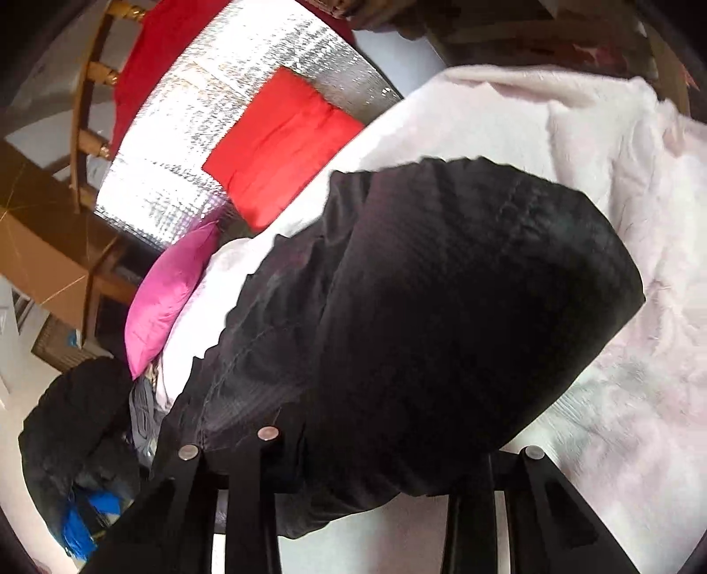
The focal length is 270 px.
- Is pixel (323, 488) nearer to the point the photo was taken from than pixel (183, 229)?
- yes
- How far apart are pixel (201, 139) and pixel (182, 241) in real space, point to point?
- roughly 0.350 meters
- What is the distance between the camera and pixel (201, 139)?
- roughly 0.616 meters
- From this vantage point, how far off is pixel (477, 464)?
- roughly 0.068 meters
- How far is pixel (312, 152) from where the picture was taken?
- roughly 0.552 meters
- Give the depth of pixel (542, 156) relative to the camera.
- roughly 0.161 meters
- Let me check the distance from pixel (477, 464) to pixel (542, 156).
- roughly 0.232 meters
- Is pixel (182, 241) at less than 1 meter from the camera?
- yes
